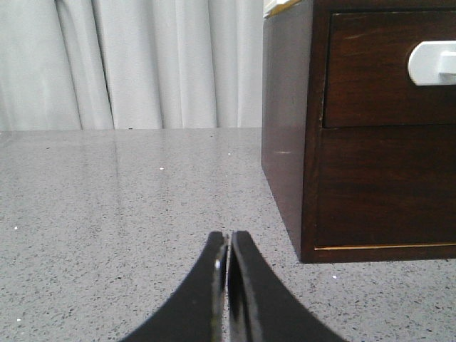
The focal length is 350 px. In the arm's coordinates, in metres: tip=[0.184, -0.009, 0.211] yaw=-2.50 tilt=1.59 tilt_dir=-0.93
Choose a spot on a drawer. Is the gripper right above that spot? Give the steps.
Drawer: at (370, 71)
Going straight down, the gripper lands: below the image
Error right in the image ~ 0.104 m
Error up in the image ~ 0.157 m
Image right, in the arm's axes = (cos(yaw), sin(yaw)) = (cos(-2.50), sin(-2.50)) = (-0.801, -0.598)
Image up, in the arm's axes = (-sin(yaw), cos(yaw)) = (0.598, -0.801)
Move = error right * image right + error up * image up = 0.104 * (-0.801, -0.598) + 0.157 * (0.598, -0.801) = (0.011, -0.188) m
New position = tip + move = (0.184, -0.009) + (0.011, -0.188) = (0.195, -0.197) m
Distance to move = sqrt(0.011**2 + (-0.188)**2) = 0.188 m
Lined up (within 0.02 m)? 0.188 >= 0.02, so no
